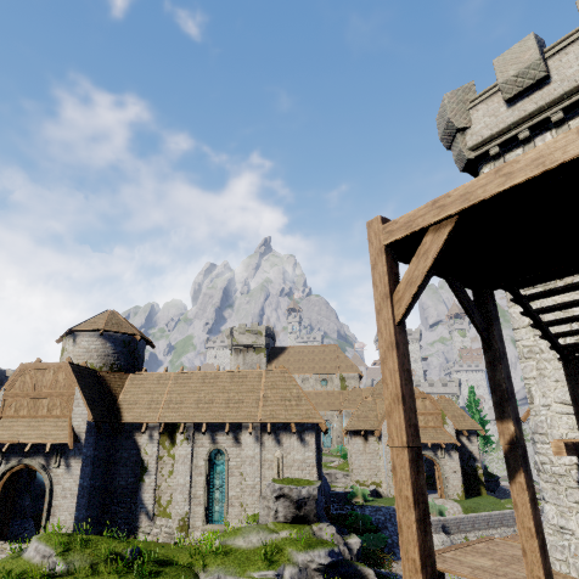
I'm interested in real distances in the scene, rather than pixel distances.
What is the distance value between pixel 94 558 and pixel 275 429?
10.6 m

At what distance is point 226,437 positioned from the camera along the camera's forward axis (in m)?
21.3

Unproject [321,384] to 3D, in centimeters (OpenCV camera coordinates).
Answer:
(490, 1570, 6301)

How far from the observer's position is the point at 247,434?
21.1 meters

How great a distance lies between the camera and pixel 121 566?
1302 centimetres

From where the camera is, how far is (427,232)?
17.8ft

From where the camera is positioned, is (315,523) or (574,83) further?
(315,523)

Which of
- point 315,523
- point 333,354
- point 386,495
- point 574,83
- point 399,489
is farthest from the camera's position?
point 333,354

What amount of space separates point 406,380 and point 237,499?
1852 centimetres

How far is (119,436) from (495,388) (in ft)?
69.8

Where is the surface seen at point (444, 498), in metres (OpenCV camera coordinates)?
(13.56, 18.67, 35.18)

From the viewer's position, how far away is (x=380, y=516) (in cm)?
2893

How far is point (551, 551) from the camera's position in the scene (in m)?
11.5

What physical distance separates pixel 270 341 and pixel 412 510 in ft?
211

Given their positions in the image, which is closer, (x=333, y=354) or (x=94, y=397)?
(x=94, y=397)

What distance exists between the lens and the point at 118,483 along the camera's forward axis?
821 inches

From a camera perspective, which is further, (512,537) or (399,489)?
(512,537)

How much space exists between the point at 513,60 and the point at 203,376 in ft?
69.2

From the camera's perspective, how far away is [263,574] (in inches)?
538

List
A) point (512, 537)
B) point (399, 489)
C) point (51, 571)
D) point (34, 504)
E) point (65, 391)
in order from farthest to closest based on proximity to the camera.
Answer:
point (34, 504) > point (65, 391) > point (512, 537) > point (51, 571) > point (399, 489)

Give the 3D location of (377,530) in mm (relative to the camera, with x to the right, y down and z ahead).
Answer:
(5986, 16840, 26892)

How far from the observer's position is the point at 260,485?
20.3 m

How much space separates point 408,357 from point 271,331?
61.8m
